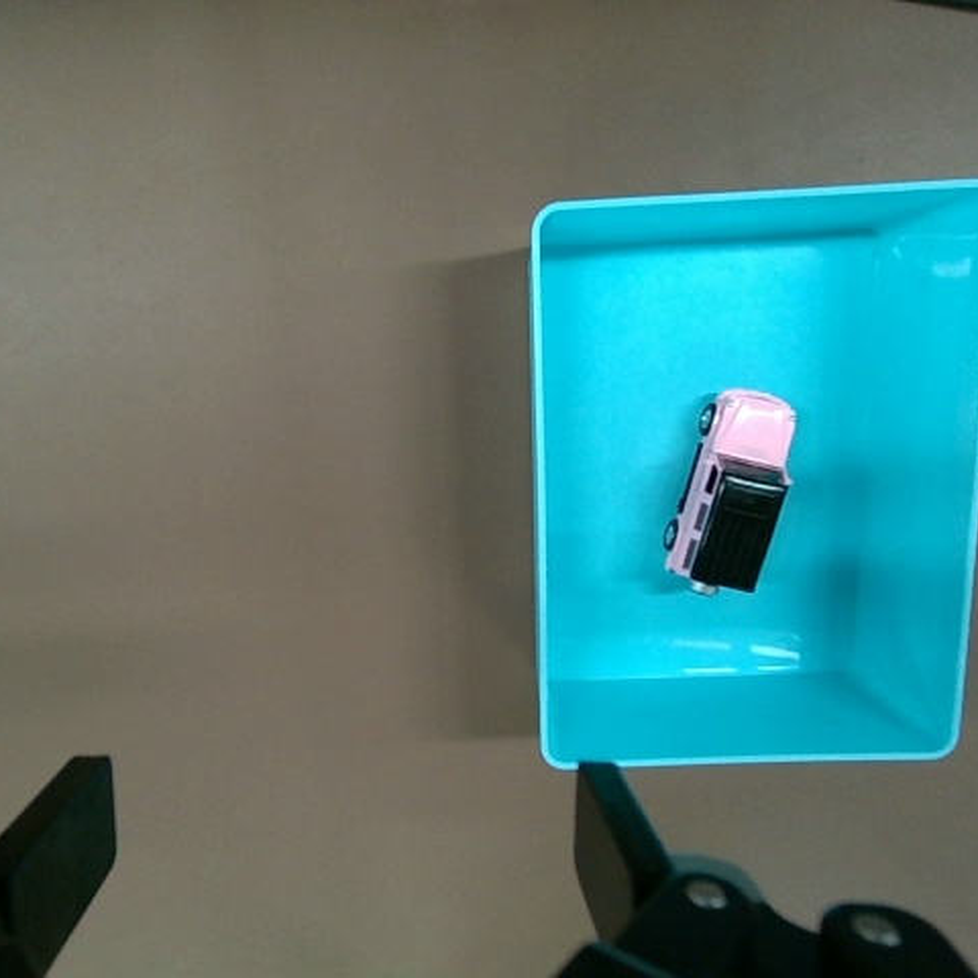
How far the fingers are from the toy?
Answer: 14.9 in
